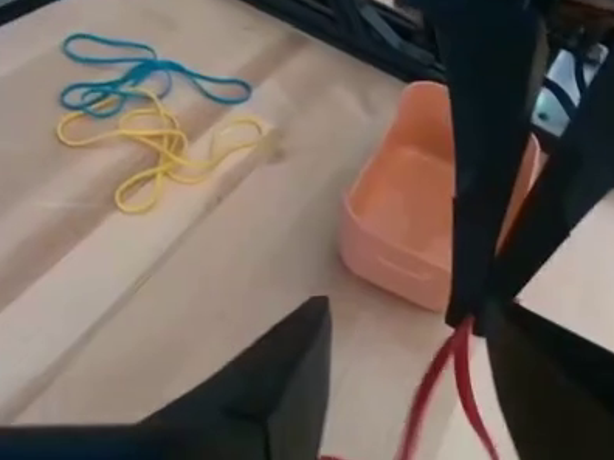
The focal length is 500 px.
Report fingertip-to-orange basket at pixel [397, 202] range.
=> ~258 mm
